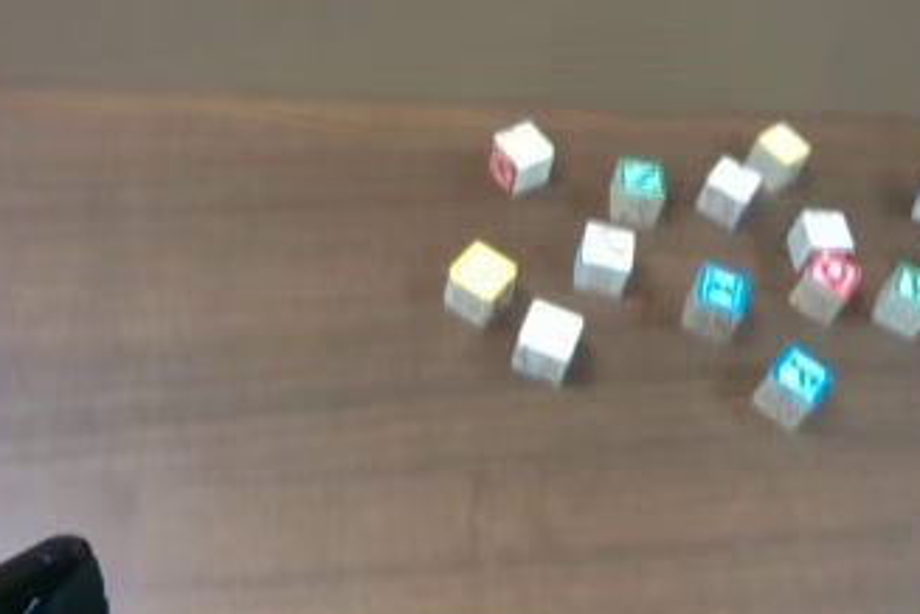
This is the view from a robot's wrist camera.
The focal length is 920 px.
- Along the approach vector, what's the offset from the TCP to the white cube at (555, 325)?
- 0.366m more.
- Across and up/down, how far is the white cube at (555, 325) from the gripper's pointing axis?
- It's 0.001m to the right and 0.183m down in the gripper's frame.
